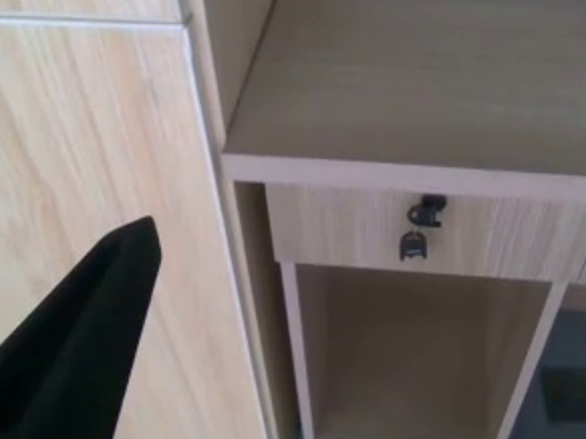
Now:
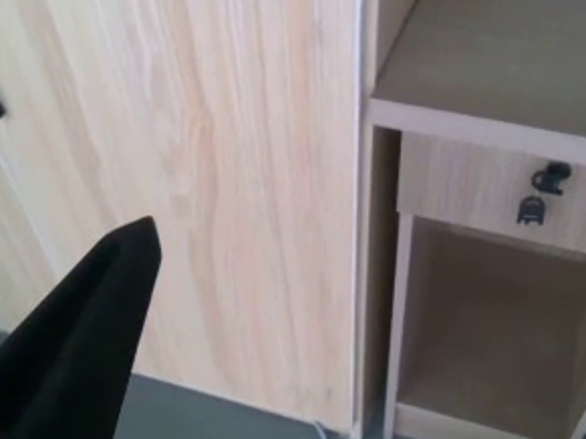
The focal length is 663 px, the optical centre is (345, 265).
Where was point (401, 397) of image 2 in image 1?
[319, 435]
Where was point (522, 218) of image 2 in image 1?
[405, 253]
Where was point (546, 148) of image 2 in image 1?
[418, 183]
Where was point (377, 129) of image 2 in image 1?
[238, 185]
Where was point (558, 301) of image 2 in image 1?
[463, 304]
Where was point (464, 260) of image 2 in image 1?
[364, 277]
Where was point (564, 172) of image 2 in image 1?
[440, 203]
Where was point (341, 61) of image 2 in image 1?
[182, 119]
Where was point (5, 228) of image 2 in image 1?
out of view
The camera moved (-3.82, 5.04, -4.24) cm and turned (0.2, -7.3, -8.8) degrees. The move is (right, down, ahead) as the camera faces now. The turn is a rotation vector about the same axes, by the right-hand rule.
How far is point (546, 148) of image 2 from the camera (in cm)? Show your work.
In image 1: (418, 183)
Lens distortion: small
Without the rotation = (418, 183) rotated by (-0.2, 7.3, 8.8) degrees = (517, 202)
Disparity in y = 202 − 148 = 54 px
Pixels from centre = 202 − 265 = -63 px
Depth = (focal length × move down − pixels from centre × move ahead) / disparity = (663 × 5.04 − (-63) × (-4.24)) / 54 = (3341.52 − 267.12) / 54 = 3074.4 / 54 = 56.9 cm
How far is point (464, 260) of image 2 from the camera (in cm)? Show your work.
In image 1: (364, 277)
Lens distortion: small
Without the rotation = (364, 277) rotated by (-0.2, 7.3, 8.8) degrees = (447, 289)
Disparity in y = 289 − 260 = 29 px
Pixels from centre = 289 − 265 = 24 px
Depth = (focal length × move down − pixels from centre × move ahead) / disparity = (663 × 5.04 − 24 × (-4.24)) / 29 = (3341.52 − (-101.76)) / 29 = 3443.28 / 29 = 118.7 cm
